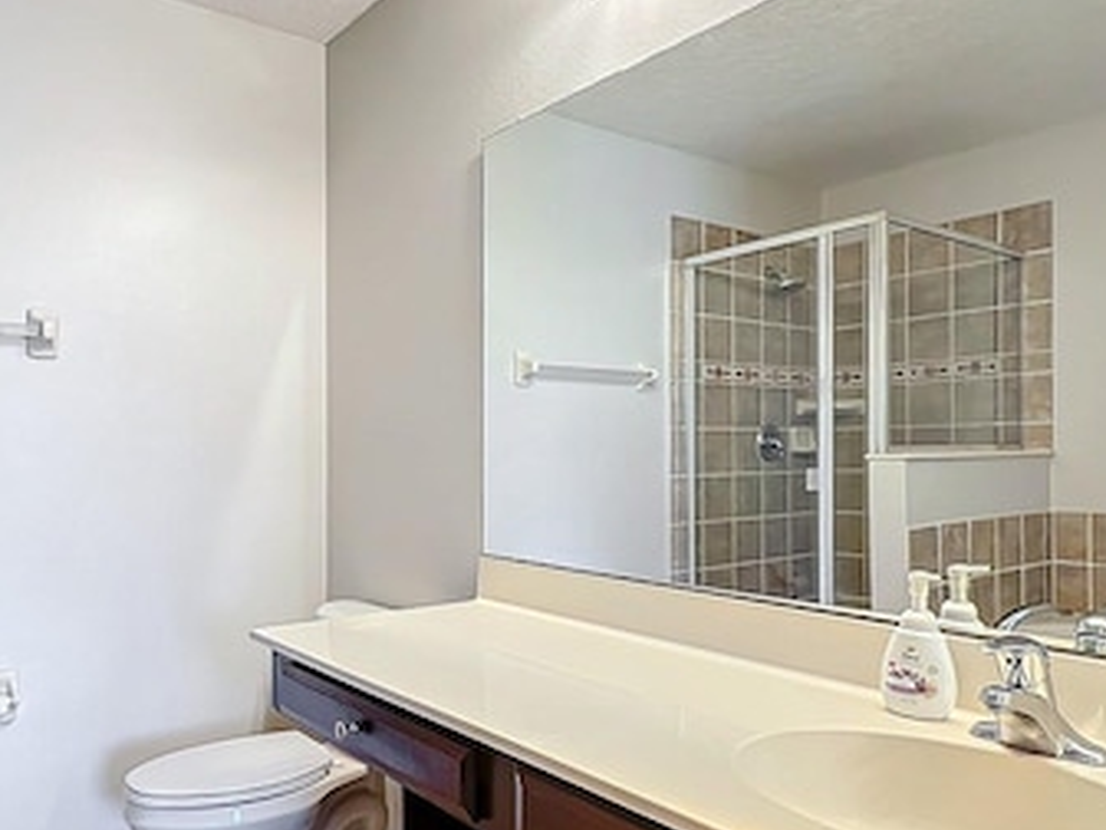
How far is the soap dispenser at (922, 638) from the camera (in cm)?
111.8
